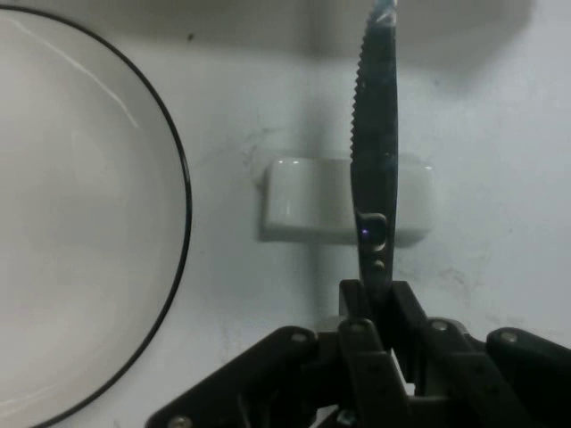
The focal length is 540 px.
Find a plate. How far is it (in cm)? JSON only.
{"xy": [95, 185], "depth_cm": 24.1}
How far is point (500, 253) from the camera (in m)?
0.239
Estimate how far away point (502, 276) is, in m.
0.237
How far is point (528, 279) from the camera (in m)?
0.237
